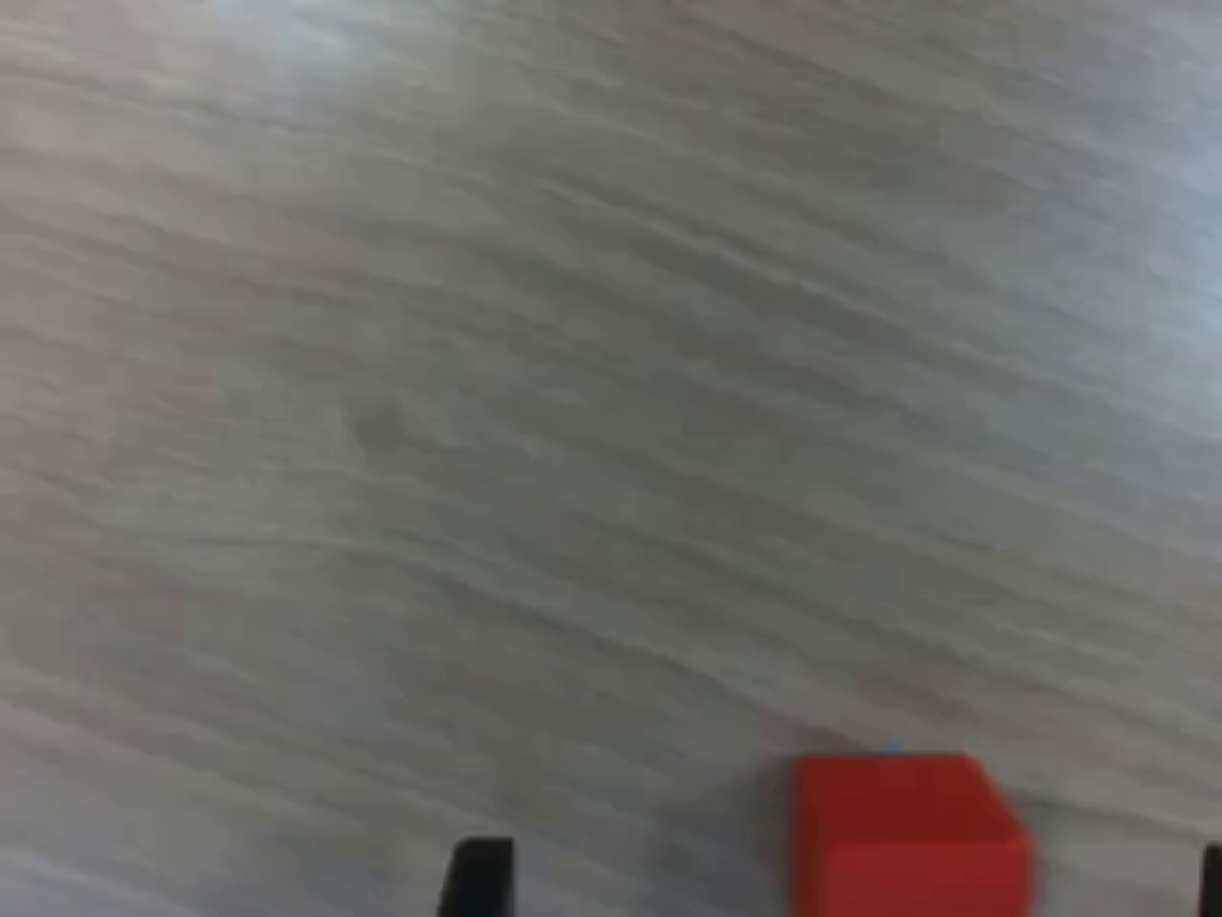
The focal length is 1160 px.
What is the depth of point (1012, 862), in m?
0.142
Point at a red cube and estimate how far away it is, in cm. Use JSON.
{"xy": [907, 833], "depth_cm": 14.5}
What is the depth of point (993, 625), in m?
0.166
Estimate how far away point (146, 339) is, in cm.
15.9
